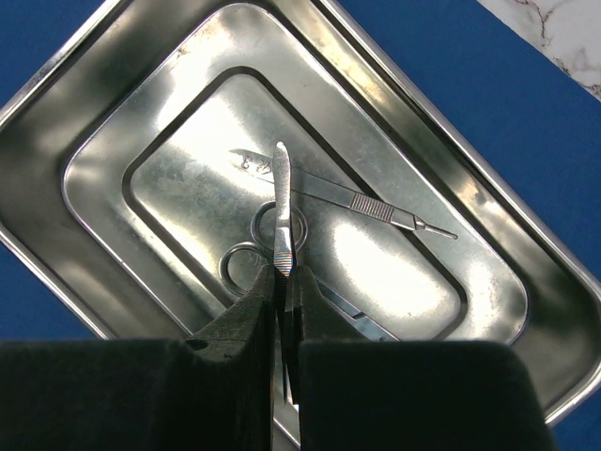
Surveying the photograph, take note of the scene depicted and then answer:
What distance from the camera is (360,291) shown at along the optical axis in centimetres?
18.6

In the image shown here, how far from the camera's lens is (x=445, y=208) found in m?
0.182

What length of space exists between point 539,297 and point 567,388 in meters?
0.045

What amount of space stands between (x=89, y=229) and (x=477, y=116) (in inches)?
7.98

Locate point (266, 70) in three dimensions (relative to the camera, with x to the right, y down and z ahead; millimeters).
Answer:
(-18, -77, 182)

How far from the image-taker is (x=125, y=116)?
0.605ft

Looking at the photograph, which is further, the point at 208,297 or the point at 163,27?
the point at 208,297

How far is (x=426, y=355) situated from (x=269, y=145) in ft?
0.531

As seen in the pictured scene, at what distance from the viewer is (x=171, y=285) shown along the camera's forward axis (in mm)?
190

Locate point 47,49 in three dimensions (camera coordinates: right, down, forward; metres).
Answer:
(-0.128, -0.089, 0.183)

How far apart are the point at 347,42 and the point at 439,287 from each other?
0.122 meters

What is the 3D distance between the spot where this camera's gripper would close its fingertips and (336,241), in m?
0.044

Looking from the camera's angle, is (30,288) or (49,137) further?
(30,288)

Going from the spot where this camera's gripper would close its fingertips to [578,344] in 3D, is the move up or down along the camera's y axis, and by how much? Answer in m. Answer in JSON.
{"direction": "down", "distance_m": 0.031}

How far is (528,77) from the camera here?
17.7cm

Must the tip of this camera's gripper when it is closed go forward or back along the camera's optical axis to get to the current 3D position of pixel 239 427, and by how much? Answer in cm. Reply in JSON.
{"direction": "back", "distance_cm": 9.2}

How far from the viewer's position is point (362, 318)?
186 millimetres

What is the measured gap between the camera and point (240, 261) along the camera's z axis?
0.615 feet

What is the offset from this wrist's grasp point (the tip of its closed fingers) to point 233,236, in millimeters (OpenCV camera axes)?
(-28, -14, 38)

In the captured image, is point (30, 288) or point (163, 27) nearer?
point (163, 27)

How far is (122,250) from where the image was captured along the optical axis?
19.0 cm

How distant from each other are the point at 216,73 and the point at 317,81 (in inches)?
1.99

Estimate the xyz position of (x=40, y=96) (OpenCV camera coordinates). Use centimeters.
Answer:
(-10.5, -5.2, 14.6)

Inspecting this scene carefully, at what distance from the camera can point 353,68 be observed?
160 mm

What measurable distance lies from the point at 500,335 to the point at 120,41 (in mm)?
224
